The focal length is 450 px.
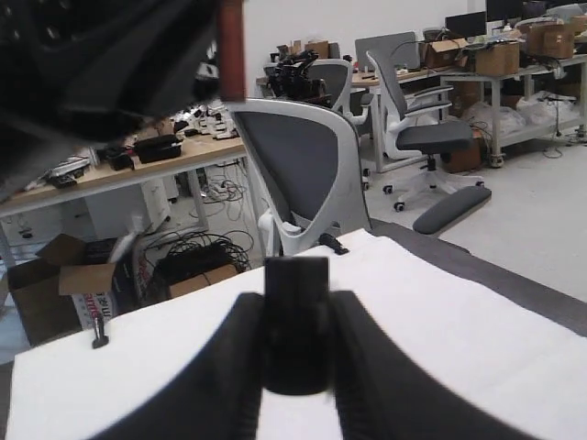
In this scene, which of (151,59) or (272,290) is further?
(151,59)

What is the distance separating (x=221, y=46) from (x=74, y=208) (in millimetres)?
3549

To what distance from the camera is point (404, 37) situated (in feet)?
11.584

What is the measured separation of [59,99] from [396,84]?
2.849 m

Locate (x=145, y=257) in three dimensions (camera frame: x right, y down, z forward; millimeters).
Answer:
(-690, 271, 2094)

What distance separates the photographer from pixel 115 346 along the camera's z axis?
2.055 ft

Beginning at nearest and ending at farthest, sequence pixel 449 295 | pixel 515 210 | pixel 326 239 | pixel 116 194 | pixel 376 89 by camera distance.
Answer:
1. pixel 449 295
2. pixel 326 239
3. pixel 515 210
4. pixel 116 194
5. pixel 376 89

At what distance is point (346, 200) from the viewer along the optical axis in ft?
3.553

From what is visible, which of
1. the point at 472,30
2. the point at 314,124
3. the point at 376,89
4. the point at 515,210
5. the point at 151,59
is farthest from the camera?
the point at 472,30

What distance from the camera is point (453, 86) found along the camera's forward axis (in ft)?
11.180

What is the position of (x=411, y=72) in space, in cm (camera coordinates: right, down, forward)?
(90.0, -96.6, 346.3)

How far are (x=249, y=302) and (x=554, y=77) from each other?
4644 mm

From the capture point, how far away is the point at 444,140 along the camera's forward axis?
8.786 feet

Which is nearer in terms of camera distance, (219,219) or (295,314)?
(295,314)

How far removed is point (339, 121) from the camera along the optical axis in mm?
970

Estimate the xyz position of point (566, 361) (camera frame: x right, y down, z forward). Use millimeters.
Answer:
(286, 171, 475)

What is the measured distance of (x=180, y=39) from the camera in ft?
0.434

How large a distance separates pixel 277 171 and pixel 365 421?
4.125ft

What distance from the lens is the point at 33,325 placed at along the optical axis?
197.4 centimetres

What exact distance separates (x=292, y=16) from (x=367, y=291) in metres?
4.565

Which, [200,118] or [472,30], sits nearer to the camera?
[200,118]

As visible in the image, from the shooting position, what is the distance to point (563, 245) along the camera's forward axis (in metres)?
2.119

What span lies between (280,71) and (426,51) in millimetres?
1794
